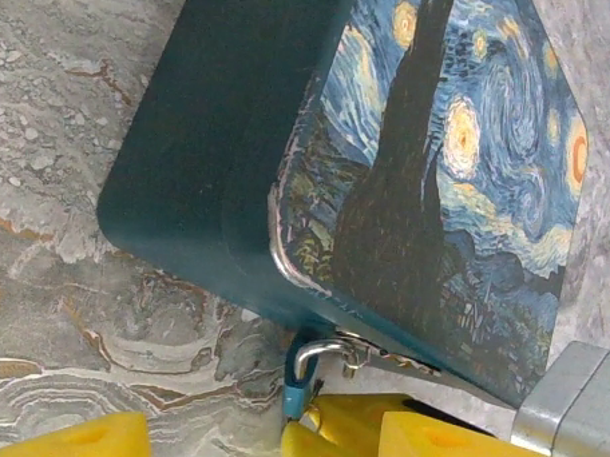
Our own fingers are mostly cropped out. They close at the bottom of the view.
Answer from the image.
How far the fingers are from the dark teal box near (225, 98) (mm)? 77 mm.
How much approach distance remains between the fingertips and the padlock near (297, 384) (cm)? Still 8.6 cm.
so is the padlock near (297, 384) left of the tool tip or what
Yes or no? No
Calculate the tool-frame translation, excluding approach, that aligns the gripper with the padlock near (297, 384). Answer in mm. Go 13 mm to the right and 60 mm down.
